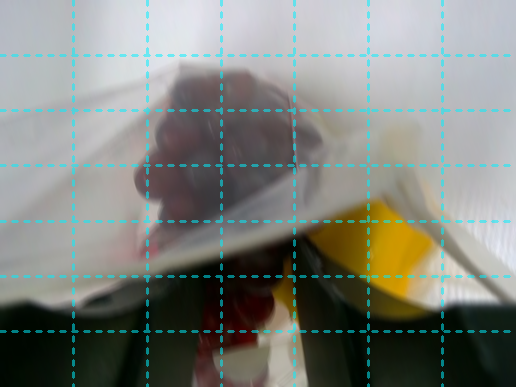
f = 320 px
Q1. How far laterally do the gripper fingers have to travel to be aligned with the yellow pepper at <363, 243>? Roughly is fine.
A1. right by 5 centimeters

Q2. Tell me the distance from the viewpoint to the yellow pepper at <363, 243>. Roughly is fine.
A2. 15 centimeters

